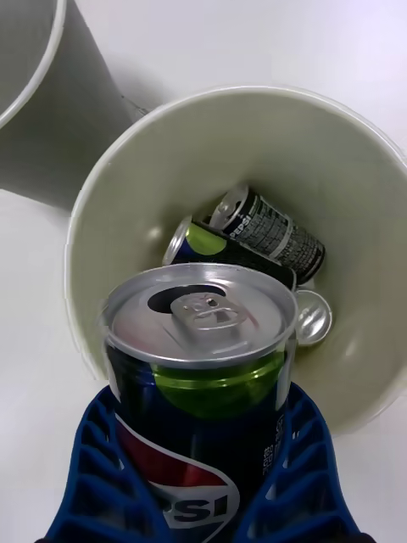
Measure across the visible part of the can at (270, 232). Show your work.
Physical span ≈ 11.3 cm
Opposite edges: (222, 201), (321, 266)
Span in pixels = √((321 - 222)² + (266 - 201)²) = 118 px
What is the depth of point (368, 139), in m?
0.186
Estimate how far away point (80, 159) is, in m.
0.315
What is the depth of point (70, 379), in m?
0.429
